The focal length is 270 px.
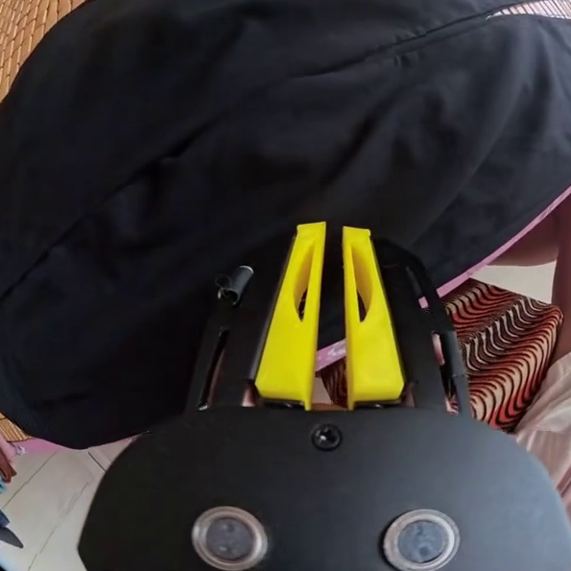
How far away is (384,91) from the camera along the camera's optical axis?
165 mm

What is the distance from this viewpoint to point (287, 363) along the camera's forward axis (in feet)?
0.242

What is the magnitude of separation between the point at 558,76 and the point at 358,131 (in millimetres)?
322

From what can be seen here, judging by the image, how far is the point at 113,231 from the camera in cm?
19.4

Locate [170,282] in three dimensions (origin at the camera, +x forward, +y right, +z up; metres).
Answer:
(0.205, -0.089, -0.001)

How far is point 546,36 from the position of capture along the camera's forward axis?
0.134m

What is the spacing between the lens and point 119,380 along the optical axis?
0.734 feet

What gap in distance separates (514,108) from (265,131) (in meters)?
0.250

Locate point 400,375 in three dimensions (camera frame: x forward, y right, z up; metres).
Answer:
(0.066, 0.029, -0.025)

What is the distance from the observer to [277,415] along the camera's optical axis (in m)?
0.058

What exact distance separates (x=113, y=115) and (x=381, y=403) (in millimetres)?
262

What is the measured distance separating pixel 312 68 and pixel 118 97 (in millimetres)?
167

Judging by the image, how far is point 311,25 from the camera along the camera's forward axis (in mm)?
153

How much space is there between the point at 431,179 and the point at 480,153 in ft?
0.201

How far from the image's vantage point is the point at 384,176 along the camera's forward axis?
17.8 centimetres

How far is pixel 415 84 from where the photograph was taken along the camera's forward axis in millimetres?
163

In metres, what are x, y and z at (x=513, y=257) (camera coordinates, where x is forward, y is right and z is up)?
(0.408, 0.447, 0.033)

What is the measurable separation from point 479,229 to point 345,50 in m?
0.195
